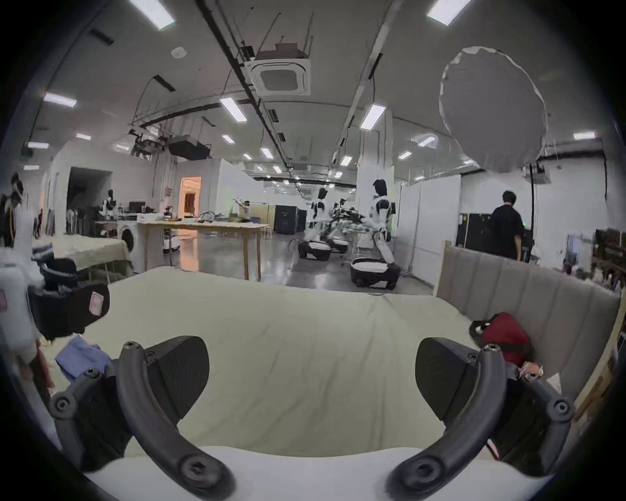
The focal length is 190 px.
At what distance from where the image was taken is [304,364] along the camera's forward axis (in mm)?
462

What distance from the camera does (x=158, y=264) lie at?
7.287 ft

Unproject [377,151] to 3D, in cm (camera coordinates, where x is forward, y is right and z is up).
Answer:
(537.0, 213.5, 328.6)

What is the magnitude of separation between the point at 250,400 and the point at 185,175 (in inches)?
335.54

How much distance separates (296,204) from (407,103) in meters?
5.915

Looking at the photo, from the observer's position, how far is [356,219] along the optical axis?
2.335 m

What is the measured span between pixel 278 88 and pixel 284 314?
367.0 cm

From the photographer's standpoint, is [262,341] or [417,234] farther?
[417,234]

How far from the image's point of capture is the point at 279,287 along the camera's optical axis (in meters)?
1.072

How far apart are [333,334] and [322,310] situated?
20.7 centimetres

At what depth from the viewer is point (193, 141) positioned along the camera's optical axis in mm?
4836

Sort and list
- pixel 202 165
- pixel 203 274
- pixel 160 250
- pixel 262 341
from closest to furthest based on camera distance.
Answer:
pixel 262 341
pixel 203 274
pixel 160 250
pixel 202 165

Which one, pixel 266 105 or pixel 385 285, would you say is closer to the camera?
pixel 385 285

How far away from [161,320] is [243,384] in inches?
17.50

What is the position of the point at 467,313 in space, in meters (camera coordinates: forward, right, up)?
(0.695, 0.789, -0.324)

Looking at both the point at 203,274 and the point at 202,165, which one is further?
the point at 202,165

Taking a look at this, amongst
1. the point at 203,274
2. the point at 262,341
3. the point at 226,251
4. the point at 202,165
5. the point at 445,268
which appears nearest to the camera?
the point at 262,341

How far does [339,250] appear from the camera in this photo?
4.945 m

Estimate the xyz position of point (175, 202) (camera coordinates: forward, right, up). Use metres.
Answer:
(6.225, -5.765, 2.011)

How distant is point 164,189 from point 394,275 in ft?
27.212

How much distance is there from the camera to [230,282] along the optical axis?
1.027 metres

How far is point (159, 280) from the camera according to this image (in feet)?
2.831

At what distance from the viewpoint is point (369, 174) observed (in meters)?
5.550
